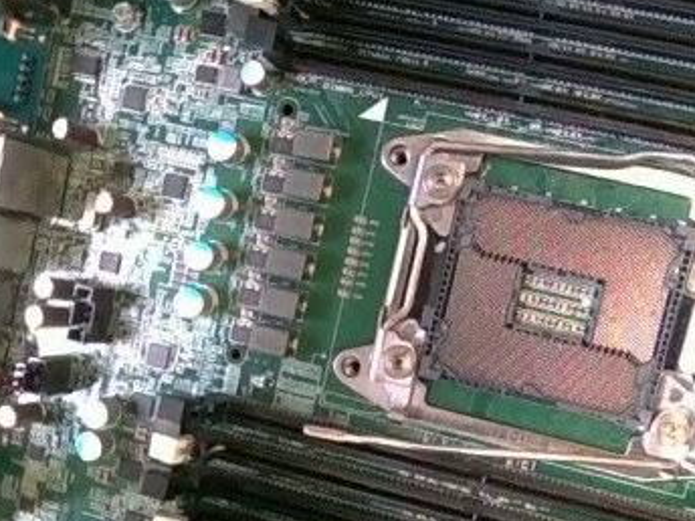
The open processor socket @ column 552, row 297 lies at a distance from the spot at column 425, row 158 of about 5 centimeters.
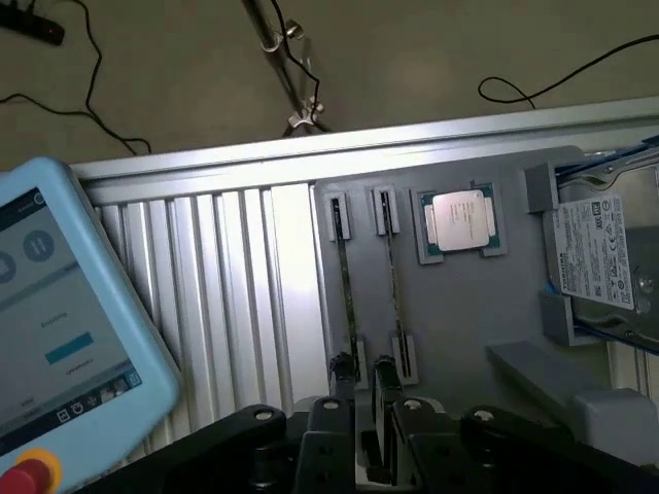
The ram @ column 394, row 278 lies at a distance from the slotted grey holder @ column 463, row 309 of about 6 centimeters.
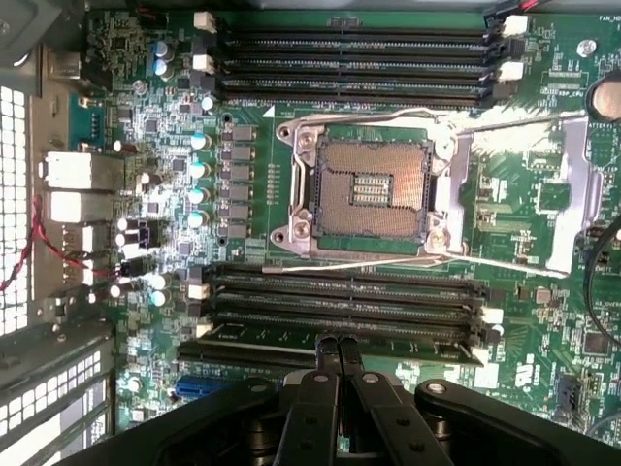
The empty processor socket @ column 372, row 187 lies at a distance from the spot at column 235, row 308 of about 10 centimeters.
